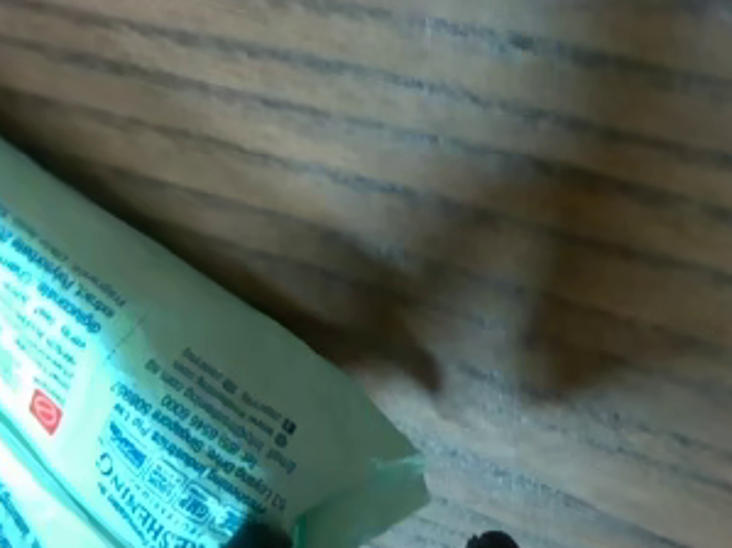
Point (630, 285) has a depth from the camera of 10 centimeters.
The image puts point (432, 94) at a depth of 10 centimeters.
Relative to the camera, point (591, 64) sits at a depth of 9 centimeters.
The z-distance from the camera to point (219, 245) is 11 centimeters.
Along the camera's viewing axis, point (260, 473) is 9 centimeters out.
The depth of point (216, 407) is 9 centimeters.
